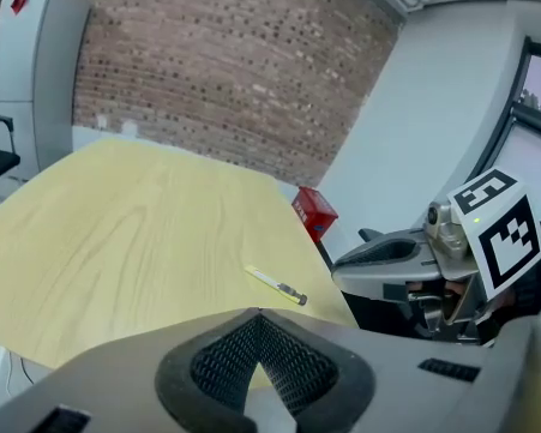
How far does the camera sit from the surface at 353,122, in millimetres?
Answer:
1590 millimetres
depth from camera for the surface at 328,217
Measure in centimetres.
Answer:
117.4 centimetres
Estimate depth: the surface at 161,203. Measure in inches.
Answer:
10.9 inches
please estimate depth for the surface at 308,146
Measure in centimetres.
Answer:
167.0 centimetres
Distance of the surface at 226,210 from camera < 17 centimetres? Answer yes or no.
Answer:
no
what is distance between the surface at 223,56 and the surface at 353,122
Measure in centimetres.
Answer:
129.0 centimetres
